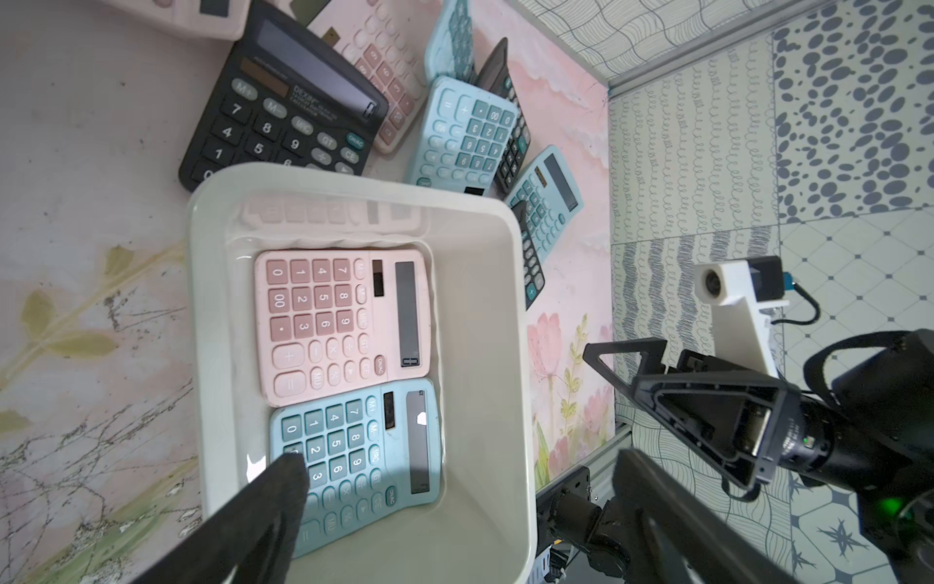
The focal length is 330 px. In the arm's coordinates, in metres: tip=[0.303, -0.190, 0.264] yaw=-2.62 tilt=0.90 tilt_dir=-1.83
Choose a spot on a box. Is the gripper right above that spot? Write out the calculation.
Box: at (203, 303)
Going straight down, the gripper lands at: (272, 377)
Error right in the image ~ -0.056 m
Error up in the image ~ 0.049 m
Image right, in the arm's axes = (cos(yaw), sin(yaw)) = (cos(-2.62), sin(-2.62)) = (-0.867, -0.498)
Image up, in the arm's axes = (-sin(yaw), cos(yaw)) = (0.498, -0.867)
Move = error right * image right + error up * image up = -0.056 * (-0.867, -0.498) + 0.049 * (0.498, -0.867) = (0.073, -0.015) m
New position = tip + move = (0.303, -0.190) + (0.073, -0.015) = (0.376, -0.205) m
Length of the move = sqrt(0.073**2 + (-0.015)**2) = 0.075 m
Lined up (within 0.02 m)? 0.075 >= 0.02, so no
